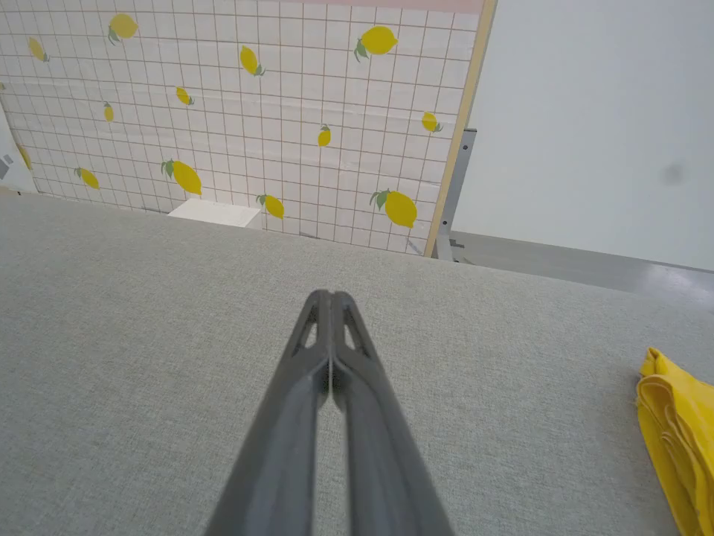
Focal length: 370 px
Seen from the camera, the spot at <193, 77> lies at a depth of 82 centimeters.
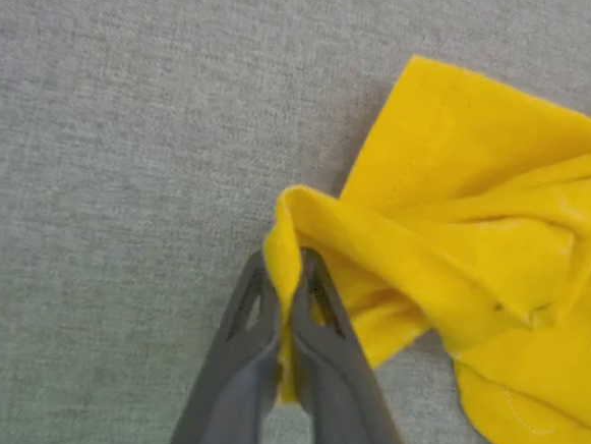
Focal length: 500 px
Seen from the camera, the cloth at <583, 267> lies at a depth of 13 centimeters.
